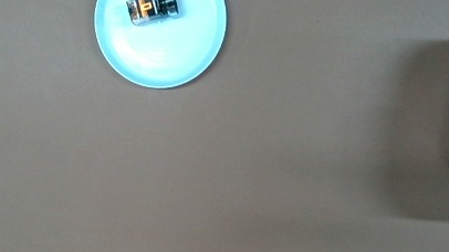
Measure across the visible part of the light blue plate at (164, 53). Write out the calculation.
Physical size ≈ 18.5 cm
Opposite edges: (94, 19), (226, 19)
Size in the image = 226 - 94 = 132 px
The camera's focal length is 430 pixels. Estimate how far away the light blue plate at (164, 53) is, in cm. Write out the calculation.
Depth = focal length * physical size / size in the image = 430 * 18.5 / 132 = 60.3 cm
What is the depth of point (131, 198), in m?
0.663
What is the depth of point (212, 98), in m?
0.628
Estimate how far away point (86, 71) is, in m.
0.635
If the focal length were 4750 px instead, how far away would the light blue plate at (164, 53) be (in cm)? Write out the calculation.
Depth = focal length * physical size / size in the image = 4750 * 18.5 / 132 = 665.7 cm
